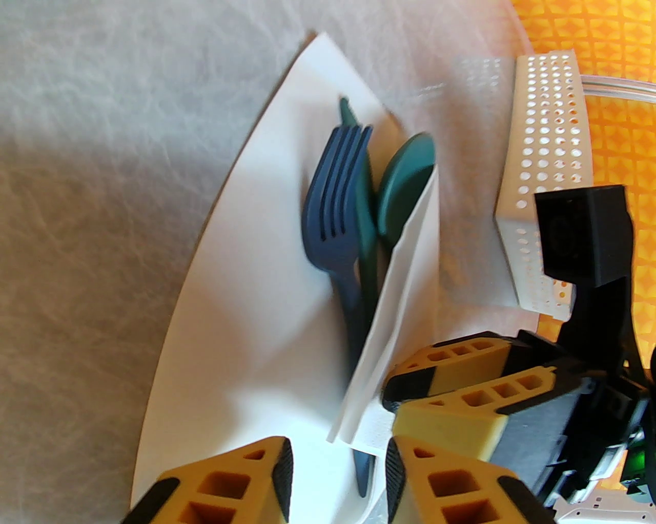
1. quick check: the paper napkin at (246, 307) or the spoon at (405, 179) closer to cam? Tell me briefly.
The paper napkin, by the look of it.
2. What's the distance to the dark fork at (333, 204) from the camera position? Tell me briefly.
Roughly 10.8 centimeters from the viewpoint.
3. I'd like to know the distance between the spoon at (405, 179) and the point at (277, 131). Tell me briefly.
Looks like 5.5 centimeters.
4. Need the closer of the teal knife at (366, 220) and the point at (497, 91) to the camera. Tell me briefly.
The teal knife at (366, 220) is closest.
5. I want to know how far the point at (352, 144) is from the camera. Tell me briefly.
Around 10.9 centimeters.
